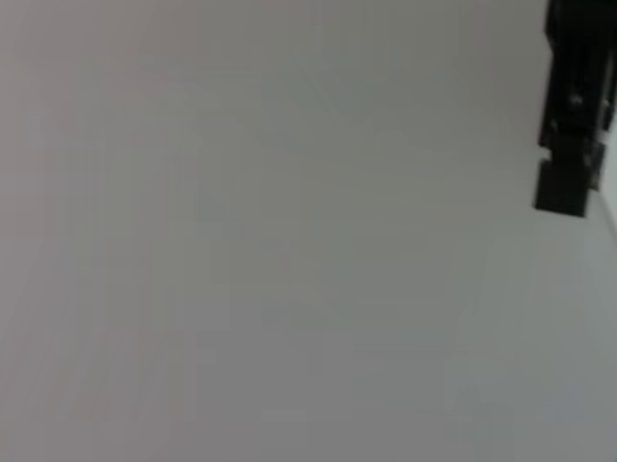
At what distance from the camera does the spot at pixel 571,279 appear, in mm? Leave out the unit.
650

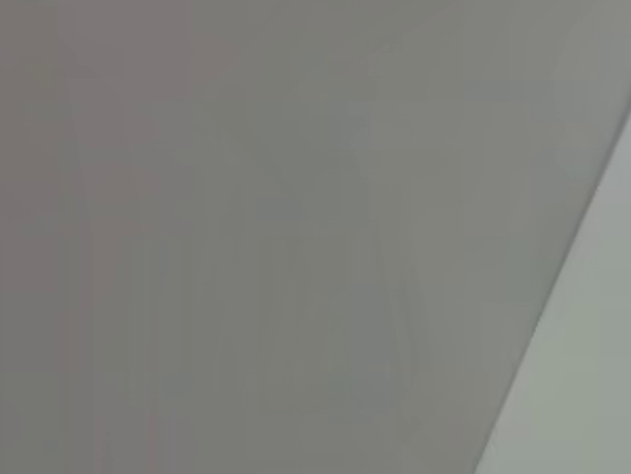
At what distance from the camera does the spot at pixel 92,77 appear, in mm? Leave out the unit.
346

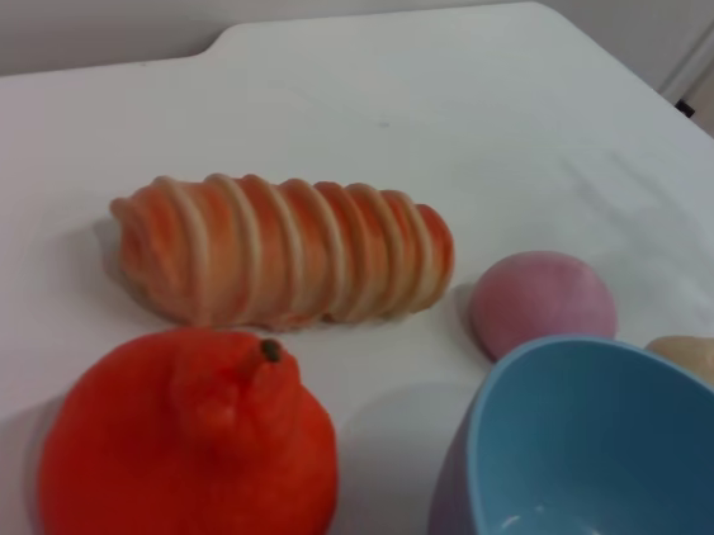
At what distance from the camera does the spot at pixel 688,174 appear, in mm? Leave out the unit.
596

